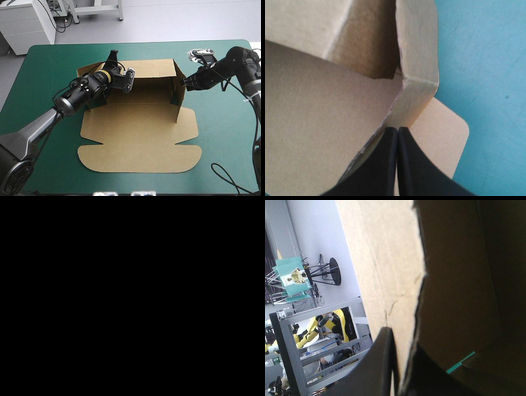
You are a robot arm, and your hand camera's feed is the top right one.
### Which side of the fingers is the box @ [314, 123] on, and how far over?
left by 13 centimeters

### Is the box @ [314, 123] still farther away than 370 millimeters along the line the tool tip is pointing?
no

